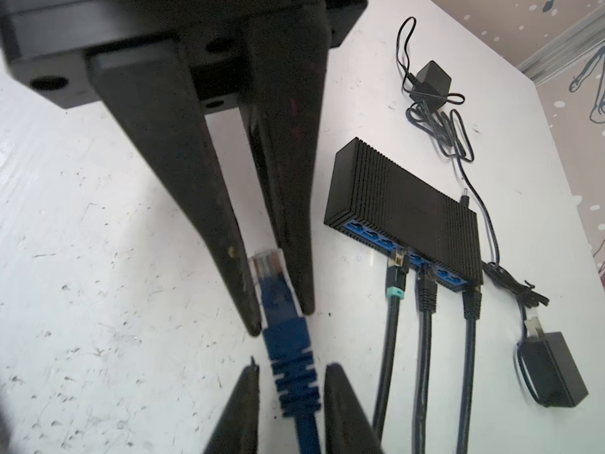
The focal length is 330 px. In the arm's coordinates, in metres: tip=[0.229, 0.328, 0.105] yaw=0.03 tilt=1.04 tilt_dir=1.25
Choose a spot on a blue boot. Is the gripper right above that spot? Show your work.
Blue boot: pixel (295, 380)
Where the gripper would land: (288, 380)
Error right in the picture ≈ -0.001 m
Error up in the picture ≈ 0.000 m
Picture right, in the arm's axes = (cos(yaw), sin(yaw)) = (cos(0.03), sin(0.03)) = (1.000, 0.030)
Picture up, in the arm's axes = (-sin(yaw), cos(yaw)) = (-0.030, 1.000)
Move = error right × picture right + error up × picture up = -0.001 × (1.000, 0.030) + 0.000 × (-0.030, 1.000) = (-0.001, 0.000) m
New position = tip + move = (0.229, 0.328) + (-0.001, 0.000) = (0.228, 0.328) m
Distance to move = √((-0.001)² + 0.000²) = 0.001 m
Lined up (within 0.02 m)? 0.001 < 0.02, so yes
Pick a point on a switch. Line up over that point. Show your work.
Switch: pixel (404, 211)
Where the gripper would land: (288, 380)
Error right in the picture ≈ 0.144 m
Error up in the picture ≈ 0.106 m
Picture right, in the arm's axes = (cos(yaw), sin(yaw)) = (cos(0.03), sin(0.03)) = (1.000, 0.030)
Picture up, in the arm's axes = (-sin(yaw), cos(yaw)) = (-0.030, 1.000)
Move = error right × picture right + error up × picture up = 0.144 × (1.000, 0.030) + 0.106 × (-0.030, 1.000) = (0.141, 0.110) m
New position = tip + move = (0.229, 0.328) + (0.141, 0.110) = (0.370, 0.438) m
Distance to move = √(0.141² + 0.110²) = 0.179 m
Lined up before the move (within 0.02 m)? 0.179 ≥ 0.02, so no
